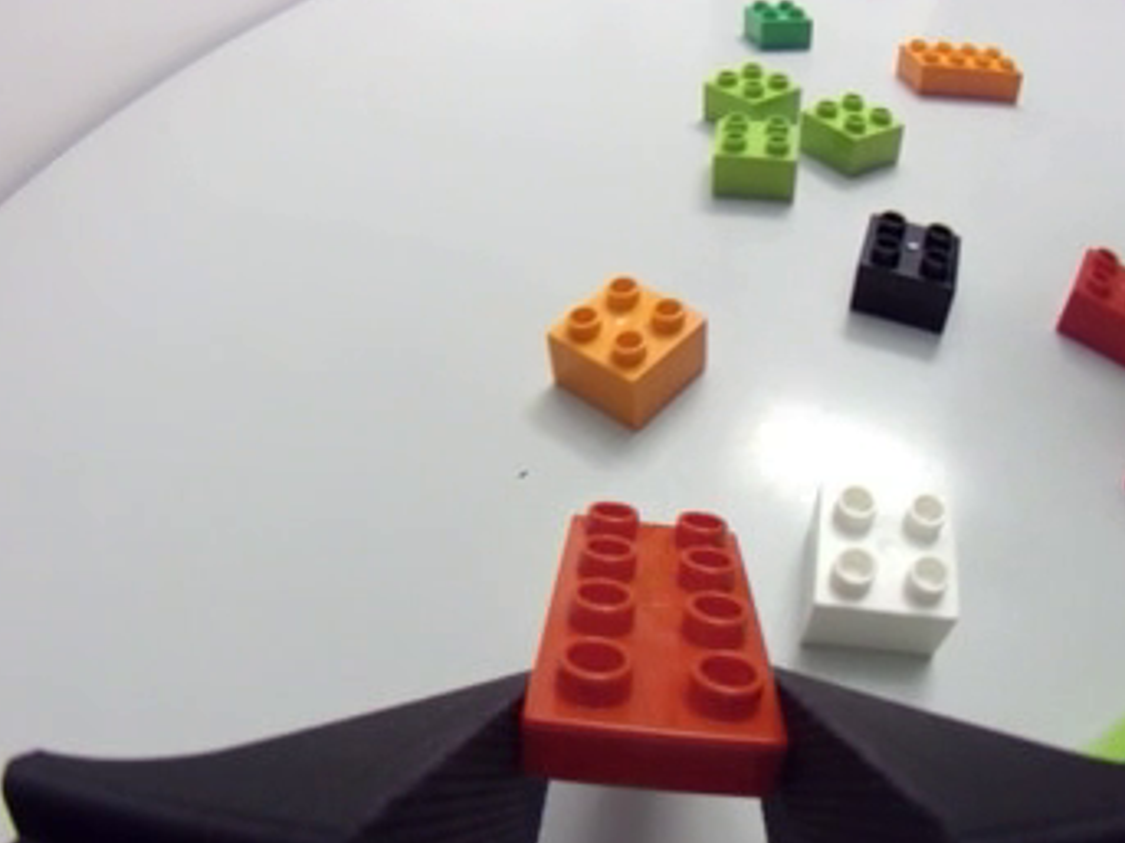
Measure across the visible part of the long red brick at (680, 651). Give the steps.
True size ≈ 3.1 cm
Endpoints: (539, 636), (764, 660)
Apparent size = √((764 − 539)² + (660 − 636)²) = 226 px
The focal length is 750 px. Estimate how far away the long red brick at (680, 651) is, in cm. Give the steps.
Depth = focal length × true size ÷ apparent size = 750 × 3.1 ÷ 226 = 10.3 cm
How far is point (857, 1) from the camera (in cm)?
43.5
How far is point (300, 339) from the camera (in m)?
0.229
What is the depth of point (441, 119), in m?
0.322
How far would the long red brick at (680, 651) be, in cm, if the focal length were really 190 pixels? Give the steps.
Depth = focal length × true size ÷ apparent size = 190 × 3.1 ÷ 226 = 2.6 cm
